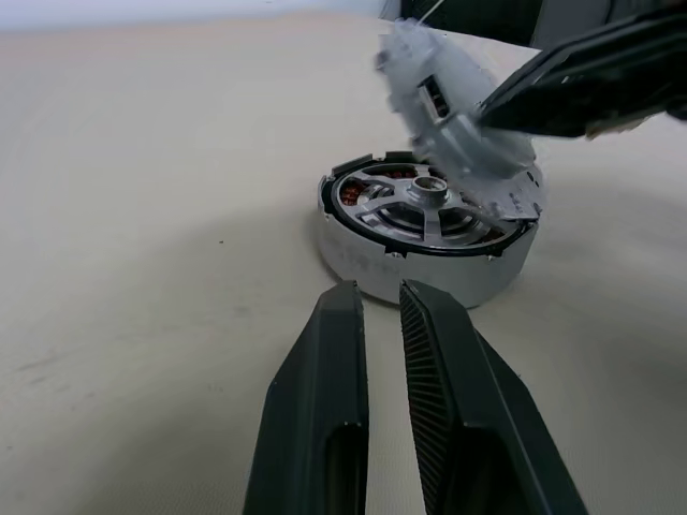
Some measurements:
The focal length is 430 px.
straight-line distance the lid at pixel <455, 119> to the spot at pixel <170, 415> (cm): 12.6
straight-line distance the motor housing at pixel <429, 241> to the spot at pixel <463, 153> (cm): 3.4
straight-line distance the spot at pixel <351, 201> to the spot at pixel <534, 416> (cm): 13.1
straight-line distance the spot at pixel <472, 204> to the spot at pixel <175, 431> (cm): 14.1
farther from viewpoint the motor housing at pixel <429, 241> vs the spot at pixel <175, 431>: motor housing at pixel <429, 241>
range delta the spot at pixel <472, 204> minus the spot at pixel <463, 153> (cm): 3.9
